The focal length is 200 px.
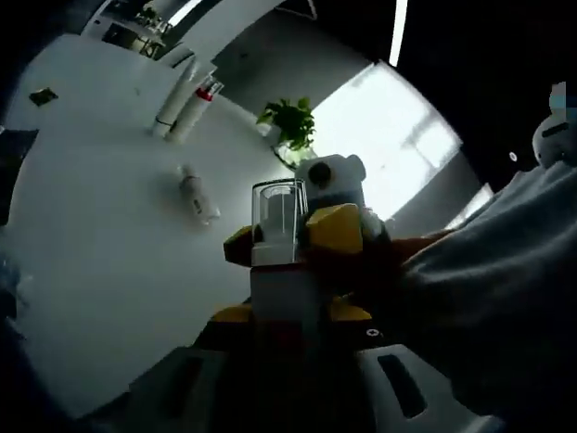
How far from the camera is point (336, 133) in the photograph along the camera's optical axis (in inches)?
94.30

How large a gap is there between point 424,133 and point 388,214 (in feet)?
4.165

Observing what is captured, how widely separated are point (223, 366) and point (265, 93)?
118.20 inches

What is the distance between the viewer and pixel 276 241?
0.090 m

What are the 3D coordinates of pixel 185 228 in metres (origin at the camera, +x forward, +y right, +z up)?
(0.252, -0.145, -0.017)

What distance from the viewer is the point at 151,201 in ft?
0.743

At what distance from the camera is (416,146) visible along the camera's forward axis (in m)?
2.093

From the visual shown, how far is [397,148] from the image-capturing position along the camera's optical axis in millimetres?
2191

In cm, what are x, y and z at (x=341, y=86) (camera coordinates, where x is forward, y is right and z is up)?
(221.0, 72.5, 178.4)

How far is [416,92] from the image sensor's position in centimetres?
191.1

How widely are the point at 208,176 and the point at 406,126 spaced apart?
8.798 ft

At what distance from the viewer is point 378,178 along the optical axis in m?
2.338

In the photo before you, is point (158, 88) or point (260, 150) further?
point (260, 150)

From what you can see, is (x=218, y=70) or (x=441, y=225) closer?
(x=441, y=225)

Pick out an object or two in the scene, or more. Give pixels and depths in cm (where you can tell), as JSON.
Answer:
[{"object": "clear cap", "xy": [277, 235]}, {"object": "white table", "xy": [93, 261]}, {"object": "potted plant", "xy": [289, 123], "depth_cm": 109.6}, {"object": "small white bottle", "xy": [198, 194], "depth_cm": 28.3}]

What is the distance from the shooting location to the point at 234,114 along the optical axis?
1.018 m

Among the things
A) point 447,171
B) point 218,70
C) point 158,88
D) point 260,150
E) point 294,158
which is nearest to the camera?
point 158,88

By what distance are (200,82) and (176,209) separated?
0.819 ft
